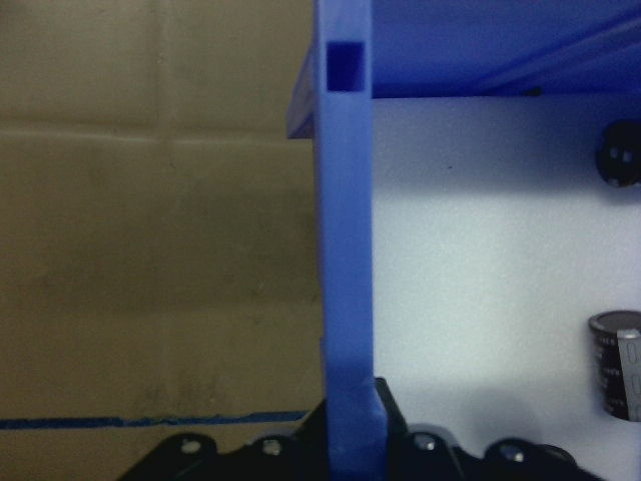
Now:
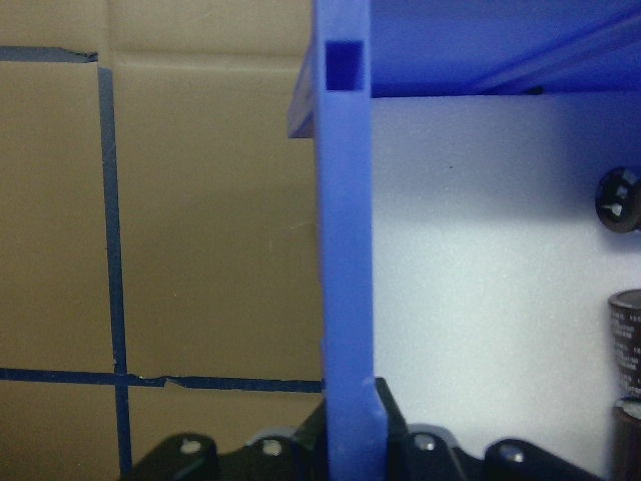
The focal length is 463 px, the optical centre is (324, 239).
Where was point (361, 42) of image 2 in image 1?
moved
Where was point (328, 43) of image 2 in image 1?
moved
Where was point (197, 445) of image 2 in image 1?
on the gripper
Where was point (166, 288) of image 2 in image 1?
out of view
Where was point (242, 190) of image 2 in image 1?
out of view
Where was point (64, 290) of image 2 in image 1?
out of view
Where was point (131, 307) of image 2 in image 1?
out of view
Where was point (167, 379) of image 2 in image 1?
out of view
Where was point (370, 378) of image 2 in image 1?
moved
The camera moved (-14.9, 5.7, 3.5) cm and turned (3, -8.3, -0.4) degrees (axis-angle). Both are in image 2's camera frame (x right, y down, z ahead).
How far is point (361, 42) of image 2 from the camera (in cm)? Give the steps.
Same point in image 1: it moved, so can't triangulate
Depth by eye: about 9.3 cm
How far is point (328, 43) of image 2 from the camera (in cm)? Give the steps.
Same point in image 1: it moved, so can't triangulate
Depth by eye: about 9.3 cm
